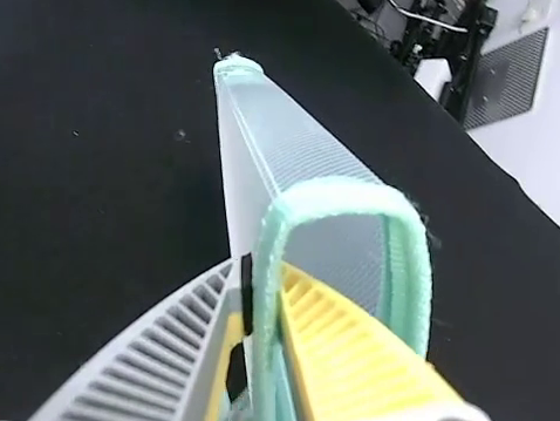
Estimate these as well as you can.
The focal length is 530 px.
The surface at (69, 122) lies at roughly 31.2cm from the camera.
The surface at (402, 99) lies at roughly 47.3cm from the camera.
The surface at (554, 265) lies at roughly 56.1cm from the camera.
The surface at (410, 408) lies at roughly 7.8cm from the camera.
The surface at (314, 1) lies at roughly 42.9cm from the camera.
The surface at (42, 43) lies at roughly 30.9cm from the camera.
